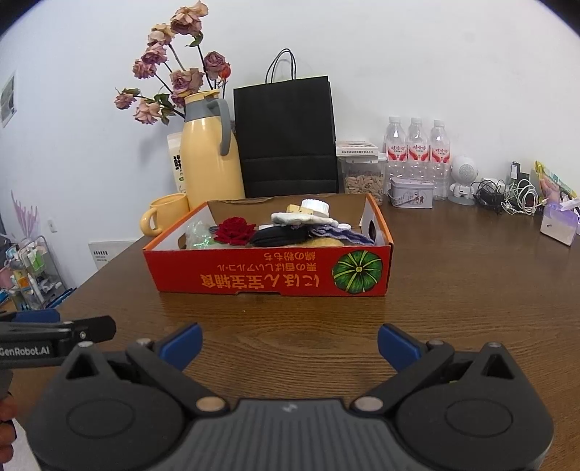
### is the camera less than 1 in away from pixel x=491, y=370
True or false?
False

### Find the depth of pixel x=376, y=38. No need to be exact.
20 in

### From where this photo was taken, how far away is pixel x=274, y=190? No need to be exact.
27 in

